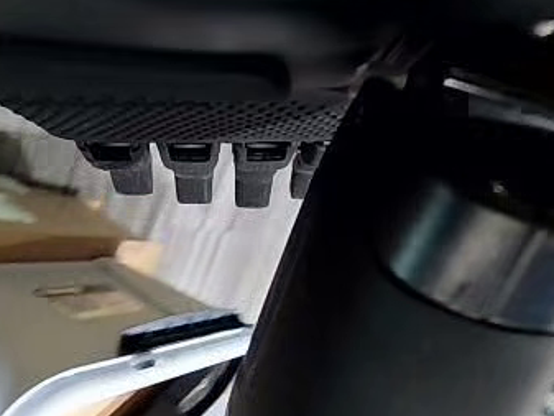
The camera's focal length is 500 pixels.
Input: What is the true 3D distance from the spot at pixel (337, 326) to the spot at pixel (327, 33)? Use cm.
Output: I'd say 3.2 cm.
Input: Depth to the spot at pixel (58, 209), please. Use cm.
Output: It's roughly 67.4 cm from the lens.
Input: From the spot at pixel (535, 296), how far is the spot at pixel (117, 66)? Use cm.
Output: That's roughly 5.1 cm.
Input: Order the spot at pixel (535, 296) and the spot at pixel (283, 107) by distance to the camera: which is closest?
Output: Looks like the spot at pixel (535, 296).
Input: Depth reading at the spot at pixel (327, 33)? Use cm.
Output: About 5.3 cm.
